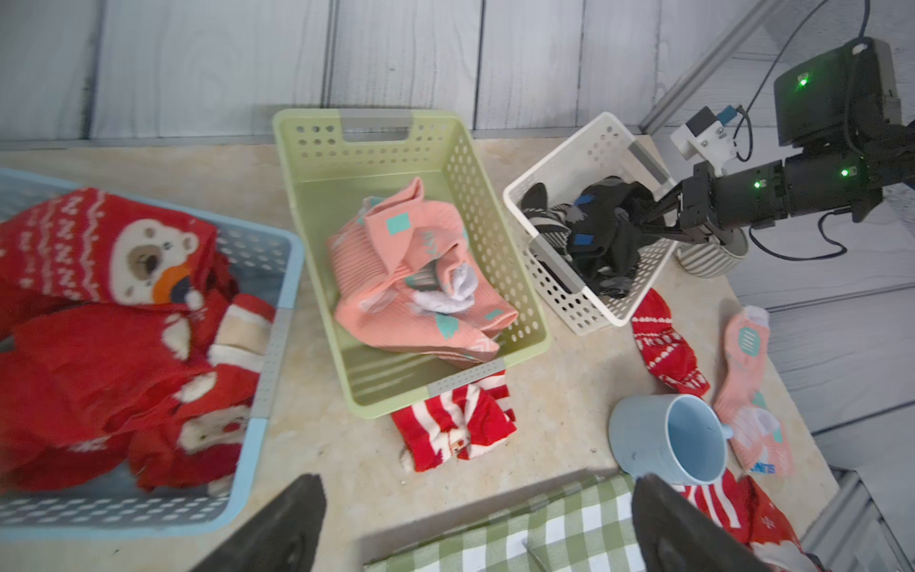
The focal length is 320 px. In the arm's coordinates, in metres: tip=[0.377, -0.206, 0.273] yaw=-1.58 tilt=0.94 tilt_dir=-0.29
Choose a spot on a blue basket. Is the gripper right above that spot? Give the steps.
Blue basket: pixel (277, 347)
Going straight down, the gripper lands at: (378, 464)
Gap right in the picture ≈ -0.093 m
Gap up in the picture ≈ 0.079 m
Picture right, in the arm's axes = (cos(yaw), sin(yaw)) = (cos(-1.58), sin(-1.58)) = (-0.009, -1.000)
Picture up, in the arm's axes = (-sin(yaw), cos(yaw)) = (1.000, -0.009)
Move = gap right · picture right + gap up · picture up = -0.093 · (-0.009, -1.000) + 0.079 · (1.000, -0.009) = (0.080, 0.092) m
Goal = tip + move = (0.377, -0.206) + (0.080, 0.092) = (0.457, -0.114) m
Length of the move = √(0.080² + 0.092²) = 0.122 m
Lined up (within 0.02 m)? 0.122 ≥ 0.02, so no
